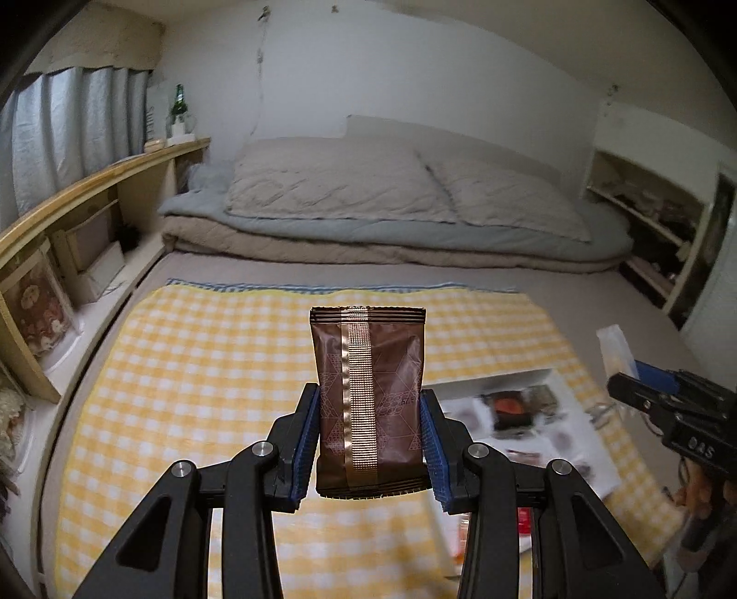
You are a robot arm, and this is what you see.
Toward the yellow checked cloth at <201, 371>: does the brown snack packet go closer to the camera or farther from the camera? Return JSON. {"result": "farther"}
The brown snack packet is the destination. Which way should the yellow checked cloth at <201, 371> be pushed: left or right? Return JSON. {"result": "right"}
Hey, quick question: would the brown snack packet be narrow enough for the gripper if the fingers open to 6 centimeters? Return JSON. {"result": true}
